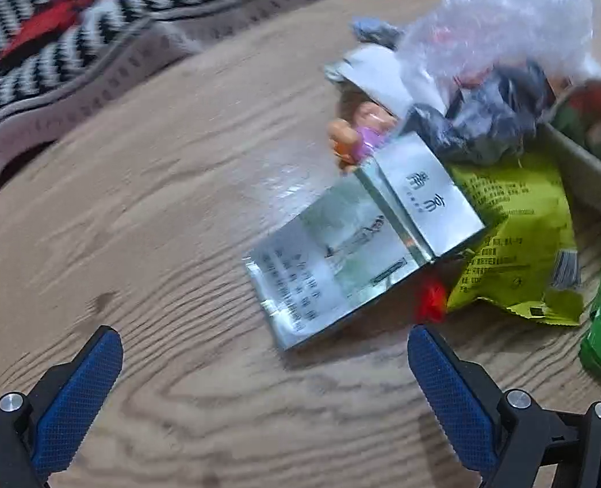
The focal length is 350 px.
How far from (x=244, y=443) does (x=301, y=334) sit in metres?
0.059

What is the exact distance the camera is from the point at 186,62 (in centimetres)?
36.8

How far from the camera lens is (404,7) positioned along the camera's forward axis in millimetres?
334

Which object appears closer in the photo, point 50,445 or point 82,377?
point 50,445

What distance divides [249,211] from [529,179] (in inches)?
6.32

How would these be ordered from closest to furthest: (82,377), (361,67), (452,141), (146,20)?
1. (82,377)
2. (452,141)
3. (361,67)
4. (146,20)

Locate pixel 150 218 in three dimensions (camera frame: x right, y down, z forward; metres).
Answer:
(-0.107, -0.018, 0.236)

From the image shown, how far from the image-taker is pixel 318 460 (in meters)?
0.134

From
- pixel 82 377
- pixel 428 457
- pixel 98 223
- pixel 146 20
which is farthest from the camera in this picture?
pixel 146 20

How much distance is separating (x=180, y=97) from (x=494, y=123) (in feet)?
0.975

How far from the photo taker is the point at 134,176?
0.269 m

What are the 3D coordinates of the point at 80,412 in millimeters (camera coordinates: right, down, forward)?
(-57, 46, 73)

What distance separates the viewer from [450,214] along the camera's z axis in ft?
0.462

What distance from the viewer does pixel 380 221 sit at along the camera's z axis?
0.152 metres

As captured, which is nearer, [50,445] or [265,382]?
[50,445]

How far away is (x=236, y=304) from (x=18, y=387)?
0.599ft

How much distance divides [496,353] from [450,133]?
10.4 centimetres

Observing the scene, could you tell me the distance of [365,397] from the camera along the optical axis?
14.6 cm

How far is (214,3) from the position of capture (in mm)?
620

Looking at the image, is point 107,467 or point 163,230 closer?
point 107,467

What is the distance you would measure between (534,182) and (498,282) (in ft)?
0.160

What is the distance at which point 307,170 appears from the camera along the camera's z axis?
8.89 inches

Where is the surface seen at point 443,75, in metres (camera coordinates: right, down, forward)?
(0.080, -0.090, 0.166)
